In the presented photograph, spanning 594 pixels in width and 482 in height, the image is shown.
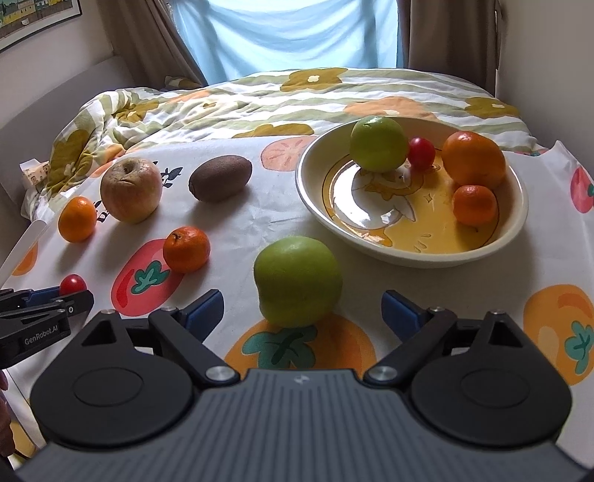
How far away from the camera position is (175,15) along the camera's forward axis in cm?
123.4

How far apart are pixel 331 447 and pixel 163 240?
0.829 feet

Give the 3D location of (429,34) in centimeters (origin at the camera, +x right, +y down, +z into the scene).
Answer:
(63.7, -95.1, 100.4)

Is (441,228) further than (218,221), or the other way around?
(218,221)

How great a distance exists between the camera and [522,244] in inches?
6.98

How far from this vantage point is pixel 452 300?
0.161 metres

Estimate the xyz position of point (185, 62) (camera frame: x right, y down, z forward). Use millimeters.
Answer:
(-728, -1053, 1423)

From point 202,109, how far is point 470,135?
105.9 centimetres

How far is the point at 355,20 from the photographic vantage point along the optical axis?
118.1cm

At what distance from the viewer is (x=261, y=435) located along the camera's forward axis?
1.53 inches

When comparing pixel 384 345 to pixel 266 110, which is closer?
pixel 384 345

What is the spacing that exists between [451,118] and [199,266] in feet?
2.745

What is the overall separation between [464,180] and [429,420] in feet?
0.698

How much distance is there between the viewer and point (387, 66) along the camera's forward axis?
134.0 centimetres

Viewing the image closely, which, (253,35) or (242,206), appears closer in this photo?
(242,206)

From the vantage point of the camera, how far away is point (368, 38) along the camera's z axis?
1.248m

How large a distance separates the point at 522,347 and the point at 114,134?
1.311 metres

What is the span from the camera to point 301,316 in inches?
5.85

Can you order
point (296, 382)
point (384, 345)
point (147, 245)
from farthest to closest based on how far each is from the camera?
point (147, 245), point (384, 345), point (296, 382)

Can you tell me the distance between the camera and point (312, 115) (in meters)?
0.797

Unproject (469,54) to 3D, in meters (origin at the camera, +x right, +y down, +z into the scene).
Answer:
(0.866, -0.884, 1.007)

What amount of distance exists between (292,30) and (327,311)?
1626 millimetres

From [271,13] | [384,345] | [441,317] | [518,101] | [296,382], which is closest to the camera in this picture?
[296,382]
